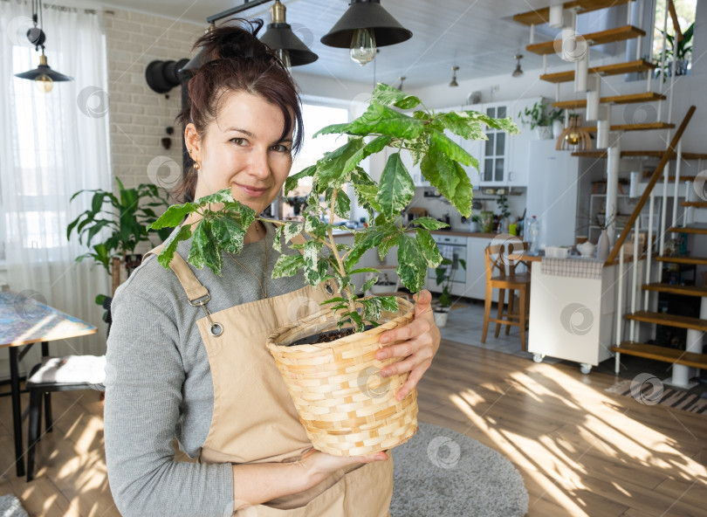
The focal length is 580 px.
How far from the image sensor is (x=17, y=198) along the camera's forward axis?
4.24m

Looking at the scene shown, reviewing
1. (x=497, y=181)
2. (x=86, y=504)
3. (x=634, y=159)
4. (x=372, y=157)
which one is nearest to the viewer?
(x=86, y=504)

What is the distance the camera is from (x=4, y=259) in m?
4.43

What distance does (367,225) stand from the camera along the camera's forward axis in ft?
3.21

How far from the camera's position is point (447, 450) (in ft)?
10.3

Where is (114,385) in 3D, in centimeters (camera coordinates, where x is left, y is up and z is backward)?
(34, -18, -82)

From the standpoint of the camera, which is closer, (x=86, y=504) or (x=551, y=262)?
(x=86, y=504)

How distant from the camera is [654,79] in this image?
623 cm

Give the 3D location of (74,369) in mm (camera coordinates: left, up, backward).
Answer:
(1470, -586, -3035)

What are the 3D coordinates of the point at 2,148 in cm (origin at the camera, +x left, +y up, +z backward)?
(253, 79, -415)

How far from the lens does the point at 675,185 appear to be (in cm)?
523

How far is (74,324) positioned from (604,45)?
5945 millimetres

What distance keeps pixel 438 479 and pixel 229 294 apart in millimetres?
2224

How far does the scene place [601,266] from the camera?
4387 millimetres

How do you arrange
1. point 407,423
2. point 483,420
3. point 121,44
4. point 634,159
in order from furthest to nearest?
point 634,159 > point 121,44 > point 483,420 > point 407,423

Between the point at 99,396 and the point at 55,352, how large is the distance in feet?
2.31

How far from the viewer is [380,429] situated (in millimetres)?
812

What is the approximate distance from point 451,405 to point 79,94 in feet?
11.8

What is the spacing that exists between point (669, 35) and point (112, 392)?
721 cm

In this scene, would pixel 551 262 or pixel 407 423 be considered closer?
pixel 407 423

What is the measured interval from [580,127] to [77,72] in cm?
439

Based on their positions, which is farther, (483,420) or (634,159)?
(634,159)

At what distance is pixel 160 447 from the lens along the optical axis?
83 centimetres
